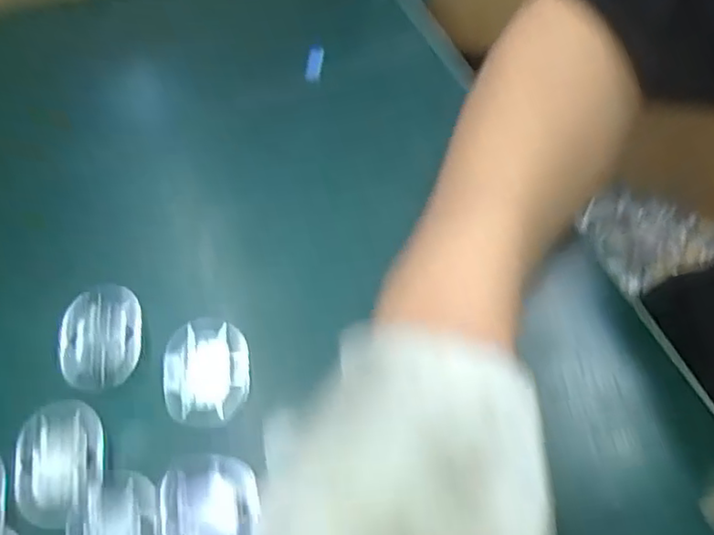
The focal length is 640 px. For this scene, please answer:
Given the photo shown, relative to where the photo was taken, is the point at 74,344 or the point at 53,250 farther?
the point at 53,250

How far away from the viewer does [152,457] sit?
289 millimetres

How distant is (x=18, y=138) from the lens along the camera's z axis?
1.622 ft

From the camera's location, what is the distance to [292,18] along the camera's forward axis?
441mm

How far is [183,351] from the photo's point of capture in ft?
0.987

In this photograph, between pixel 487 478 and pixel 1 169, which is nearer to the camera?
pixel 487 478

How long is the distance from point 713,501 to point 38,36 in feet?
1.578

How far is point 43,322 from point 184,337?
1.074 feet

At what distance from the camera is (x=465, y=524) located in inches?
6.22

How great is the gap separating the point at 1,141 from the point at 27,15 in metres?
0.111

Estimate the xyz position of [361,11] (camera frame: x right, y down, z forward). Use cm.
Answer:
(0.3, -17.5, 43.9)

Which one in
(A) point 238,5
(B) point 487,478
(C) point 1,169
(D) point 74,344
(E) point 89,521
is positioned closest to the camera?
(B) point 487,478

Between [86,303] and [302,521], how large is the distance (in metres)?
0.187

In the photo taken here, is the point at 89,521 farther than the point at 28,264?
No

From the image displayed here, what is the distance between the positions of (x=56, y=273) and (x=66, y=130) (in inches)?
5.15

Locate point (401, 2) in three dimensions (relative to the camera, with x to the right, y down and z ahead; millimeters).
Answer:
(30, -180, 435)

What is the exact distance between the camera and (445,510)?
6.28 inches

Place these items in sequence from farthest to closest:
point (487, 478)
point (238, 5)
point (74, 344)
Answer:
point (238, 5) → point (74, 344) → point (487, 478)

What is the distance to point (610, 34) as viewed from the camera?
295 mm

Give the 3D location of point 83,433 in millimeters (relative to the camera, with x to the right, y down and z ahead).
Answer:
(-120, 73, 283)

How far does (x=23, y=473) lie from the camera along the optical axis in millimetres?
275

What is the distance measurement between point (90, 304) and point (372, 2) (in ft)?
0.888

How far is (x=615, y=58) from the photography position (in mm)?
293
